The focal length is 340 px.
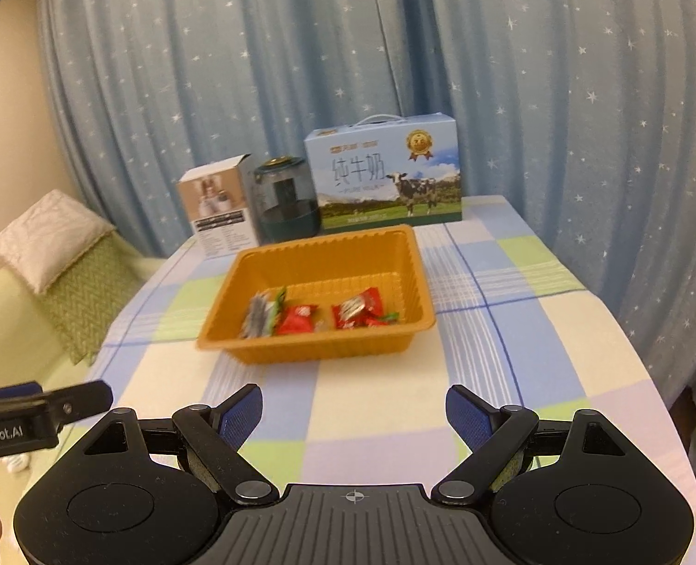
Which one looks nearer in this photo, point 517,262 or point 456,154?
point 517,262

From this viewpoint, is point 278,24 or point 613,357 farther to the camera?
point 278,24

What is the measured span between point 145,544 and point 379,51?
0.82m

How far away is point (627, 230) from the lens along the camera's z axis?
0.72 m

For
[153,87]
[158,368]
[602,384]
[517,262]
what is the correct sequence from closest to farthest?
[602,384], [158,368], [517,262], [153,87]

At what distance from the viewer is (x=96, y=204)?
1273mm

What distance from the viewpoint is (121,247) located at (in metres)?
1.26

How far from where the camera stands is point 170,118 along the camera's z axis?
95.6 centimetres

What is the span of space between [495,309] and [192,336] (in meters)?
0.45

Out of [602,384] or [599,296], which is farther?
[599,296]

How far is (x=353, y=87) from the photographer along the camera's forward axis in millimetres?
701

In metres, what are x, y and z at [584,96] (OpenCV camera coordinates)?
(0.534, -0.441, 0.571)

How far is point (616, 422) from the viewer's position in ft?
0.82

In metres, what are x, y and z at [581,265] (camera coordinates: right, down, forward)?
(0.640, -0.058, 0.798)

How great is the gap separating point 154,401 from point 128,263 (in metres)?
1.13

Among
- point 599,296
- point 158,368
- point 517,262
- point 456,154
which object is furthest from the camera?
point 599,296

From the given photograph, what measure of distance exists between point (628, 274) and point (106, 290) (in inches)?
71.15

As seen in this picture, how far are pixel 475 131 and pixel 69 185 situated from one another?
174.1cm

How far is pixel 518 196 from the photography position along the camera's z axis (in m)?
0.78

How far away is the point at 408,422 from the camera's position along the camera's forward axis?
320 millimetres

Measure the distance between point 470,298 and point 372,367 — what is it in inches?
6.93

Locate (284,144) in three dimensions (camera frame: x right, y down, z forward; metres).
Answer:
(-0.180, -0.396, 0.924)

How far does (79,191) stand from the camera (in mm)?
1267
